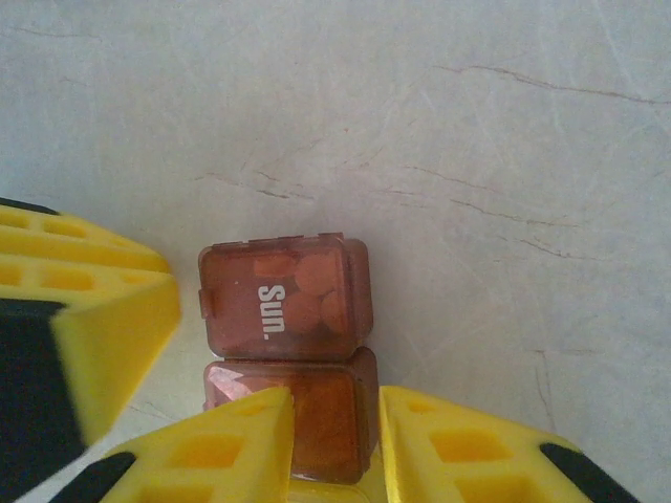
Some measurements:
Report the depth value at the surface at (310, 358). A rough figure will do. Answer in a sentence.
Answer: The distance between the lens and the surface at (310, 358) is 0.09 m.
Pick the farther one: the surface at (229, 414) or the surface at (538, 422). Answer in a sentence.
Answer: Of the surface at (229, 414) and the surface at (538, 422), the camera is farther from the surface at (538, 422).
I wonder if the surface at (258, 214) is further away from the camera than the surface at (612, 278). Answer yes or no.
Answer: Yes
The surface at (73, 310) — depth? A rough figure will do. Answer in a sentence.
Answer: The camera's distance to the surface at (73, 310) comes out to 0.08 m.
Please report the distance between the lens and the surface at (618, 429). A rough figure will do. Answer in a sentence.
Answer: The scene depth at the surface at (618, 429) is 0.09 m.
